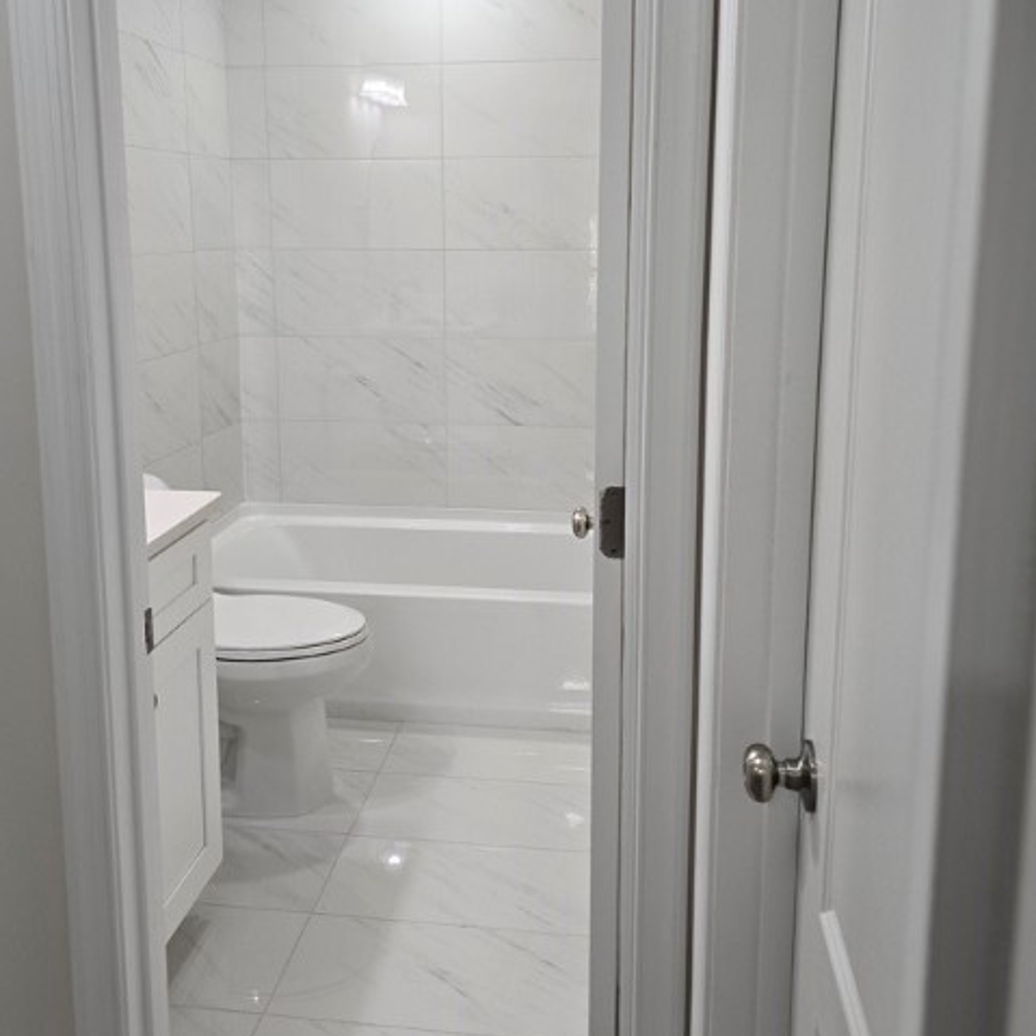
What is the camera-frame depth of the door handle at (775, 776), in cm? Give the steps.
Opposite edges: (742, 776), (818, 776)
Actual size across the line of sight ≈ 7.2 cm
Size in pixels = 818 - 742 = 76 px
Focal length ≈ 1100 px
Depth = focal length · actual size / size in pixels = 1100 · 7.2 / 76 = 104.2 cm
